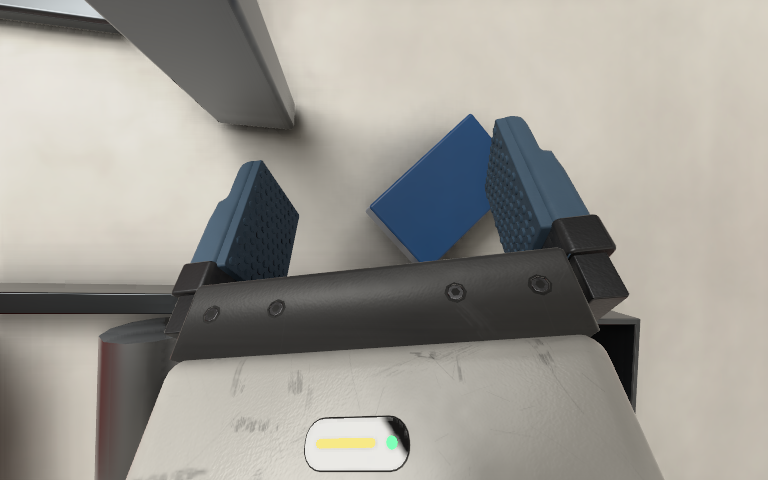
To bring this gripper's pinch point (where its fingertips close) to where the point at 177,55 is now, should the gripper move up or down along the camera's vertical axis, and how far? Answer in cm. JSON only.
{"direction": "up", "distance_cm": 4.6}

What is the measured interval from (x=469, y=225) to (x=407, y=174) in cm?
5.1

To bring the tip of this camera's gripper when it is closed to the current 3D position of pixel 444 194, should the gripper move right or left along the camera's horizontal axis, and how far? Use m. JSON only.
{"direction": "right", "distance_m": 0.040}

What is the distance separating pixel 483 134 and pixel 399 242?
0.09 metres

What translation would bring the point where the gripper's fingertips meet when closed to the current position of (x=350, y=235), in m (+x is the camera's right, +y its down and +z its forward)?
(-0.023, 0.026, 0.076)

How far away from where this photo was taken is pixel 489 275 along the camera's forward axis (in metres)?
0.06

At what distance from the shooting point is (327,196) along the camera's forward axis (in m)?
0.20

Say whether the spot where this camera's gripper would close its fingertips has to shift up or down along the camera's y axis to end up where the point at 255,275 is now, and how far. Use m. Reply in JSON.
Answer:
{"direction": "down", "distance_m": 0.043}

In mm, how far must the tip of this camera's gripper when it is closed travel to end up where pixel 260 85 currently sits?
75

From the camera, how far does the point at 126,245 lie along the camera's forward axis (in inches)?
7.19

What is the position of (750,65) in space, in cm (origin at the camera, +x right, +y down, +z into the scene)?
(33.1, -15.8, 25.3)

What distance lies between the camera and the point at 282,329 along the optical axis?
66 mm

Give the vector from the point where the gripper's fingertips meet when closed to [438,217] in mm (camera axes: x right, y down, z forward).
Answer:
(36, 15, 49)

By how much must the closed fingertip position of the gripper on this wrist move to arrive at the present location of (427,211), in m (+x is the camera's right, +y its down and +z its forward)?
(0.029, 0.012, 0.048)

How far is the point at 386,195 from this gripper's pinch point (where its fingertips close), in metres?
0.04

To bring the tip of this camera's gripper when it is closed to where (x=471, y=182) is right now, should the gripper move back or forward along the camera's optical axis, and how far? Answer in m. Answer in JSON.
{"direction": "forward", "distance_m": 0.052}

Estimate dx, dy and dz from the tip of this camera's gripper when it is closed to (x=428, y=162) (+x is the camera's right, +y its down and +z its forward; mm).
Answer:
(29, -19, 47)

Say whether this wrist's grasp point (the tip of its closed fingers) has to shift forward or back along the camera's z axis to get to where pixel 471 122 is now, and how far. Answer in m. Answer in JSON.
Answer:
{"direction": "forward", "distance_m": 0.051}

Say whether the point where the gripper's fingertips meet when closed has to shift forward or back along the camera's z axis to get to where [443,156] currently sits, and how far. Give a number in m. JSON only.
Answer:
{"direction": "forward", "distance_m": 0.049}

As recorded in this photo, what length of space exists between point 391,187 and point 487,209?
2.53 inches
